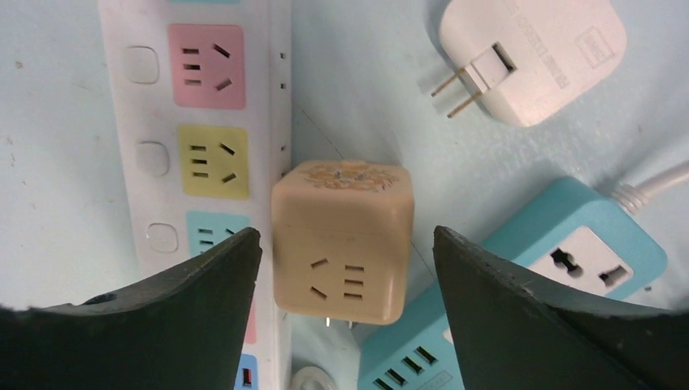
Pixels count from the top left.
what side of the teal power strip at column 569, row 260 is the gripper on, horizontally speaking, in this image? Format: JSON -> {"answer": "left"}
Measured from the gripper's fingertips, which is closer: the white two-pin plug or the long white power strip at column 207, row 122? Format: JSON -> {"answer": "long white power strip"}
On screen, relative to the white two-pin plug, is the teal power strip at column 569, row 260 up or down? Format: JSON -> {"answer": "down"}
